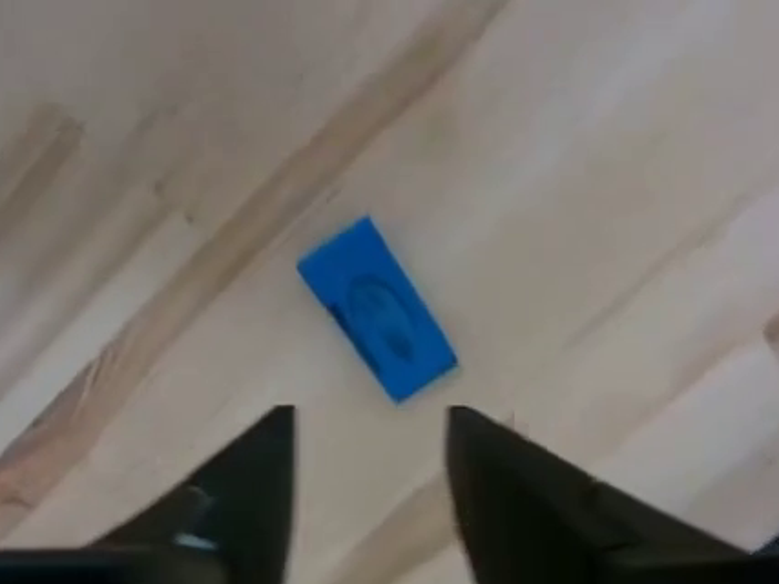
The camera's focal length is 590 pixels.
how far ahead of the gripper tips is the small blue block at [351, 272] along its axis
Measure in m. 0.034 meters
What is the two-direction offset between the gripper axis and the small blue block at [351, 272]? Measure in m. 0.005 meters left; 0.023 meters up
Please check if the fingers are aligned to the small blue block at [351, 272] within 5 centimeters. yes
